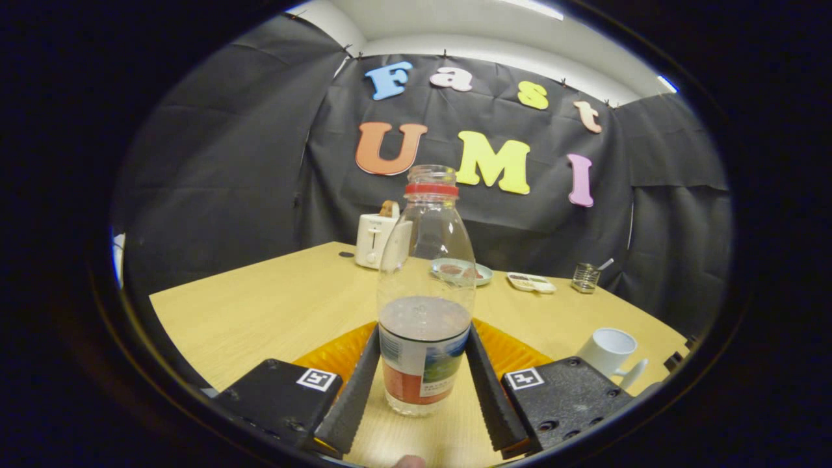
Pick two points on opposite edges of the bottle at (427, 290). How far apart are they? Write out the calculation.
True span ≈ 5.1 cm
Edge pixels: (378, 287), (474, 294)
Apparent span = √((474 − 378)² + (294 − 287)²) = 96 px
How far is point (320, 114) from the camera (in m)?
0.82
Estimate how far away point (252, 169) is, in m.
0.63
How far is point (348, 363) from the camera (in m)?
0.09
